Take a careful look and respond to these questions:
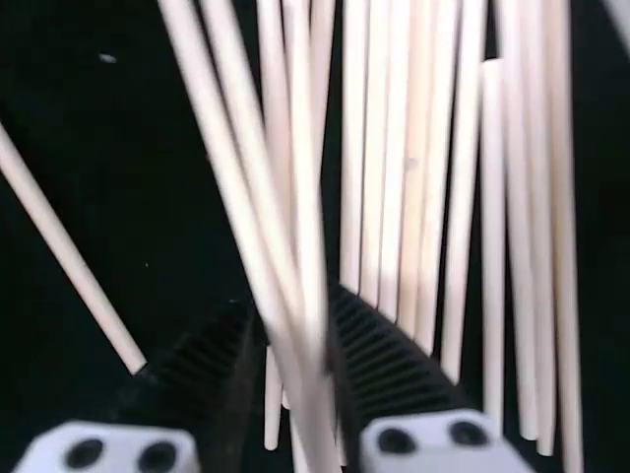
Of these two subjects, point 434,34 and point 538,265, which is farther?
point 538,265

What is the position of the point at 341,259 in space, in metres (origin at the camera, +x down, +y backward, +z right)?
(0.009, -0.133, 0.010)

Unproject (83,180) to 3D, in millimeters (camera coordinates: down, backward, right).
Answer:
(-14, -125, -63)

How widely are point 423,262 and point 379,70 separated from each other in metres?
0.056

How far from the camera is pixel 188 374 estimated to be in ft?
0.303

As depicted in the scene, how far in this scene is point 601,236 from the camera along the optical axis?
0.438ft

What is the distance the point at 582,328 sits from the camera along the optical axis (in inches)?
5.64

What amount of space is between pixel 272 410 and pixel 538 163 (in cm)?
11.3

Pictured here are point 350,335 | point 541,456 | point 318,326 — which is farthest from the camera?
point 541,456

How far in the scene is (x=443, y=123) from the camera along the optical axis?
0.393 feet

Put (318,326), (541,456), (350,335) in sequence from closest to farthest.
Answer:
(350,335) < (318,326) < (541,456)

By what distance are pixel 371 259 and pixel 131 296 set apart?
7.4 centimetres

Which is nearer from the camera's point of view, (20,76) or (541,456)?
(20,76)

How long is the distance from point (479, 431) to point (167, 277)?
95mm

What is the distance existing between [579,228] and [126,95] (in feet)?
0.437

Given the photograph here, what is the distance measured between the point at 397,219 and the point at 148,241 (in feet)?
0.239

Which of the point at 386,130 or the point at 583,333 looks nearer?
the point at 386,130

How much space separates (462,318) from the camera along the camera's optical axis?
0.455 ft

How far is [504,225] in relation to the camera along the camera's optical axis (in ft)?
0.428

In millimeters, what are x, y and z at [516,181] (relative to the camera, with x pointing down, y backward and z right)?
(-14, -125, 58)

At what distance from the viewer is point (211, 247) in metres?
0.132

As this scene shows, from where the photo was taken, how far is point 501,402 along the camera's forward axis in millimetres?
149

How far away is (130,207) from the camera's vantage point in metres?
0.128
